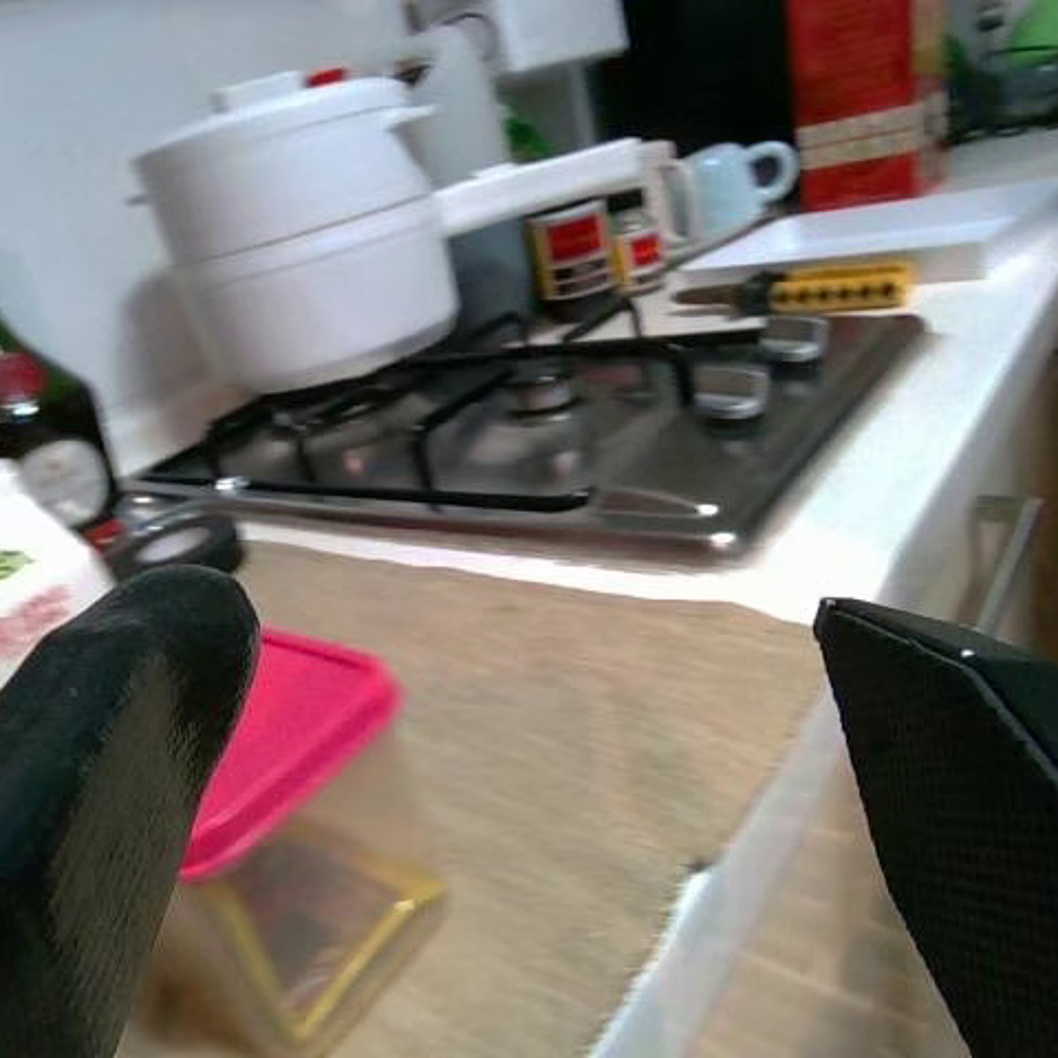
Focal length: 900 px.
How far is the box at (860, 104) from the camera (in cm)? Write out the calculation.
Physical size ≈ 14.2 cm
Edge pixels: (794, 104), (944, 104)
Apparent size = 944 − 794 = 150 px
Distance from the camera = focal length × physical size / apparent size = 900 × 14.2 / 150 = 85.2 cm
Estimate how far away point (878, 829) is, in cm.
9.0
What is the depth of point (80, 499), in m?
0.552
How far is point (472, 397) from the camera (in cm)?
57.7
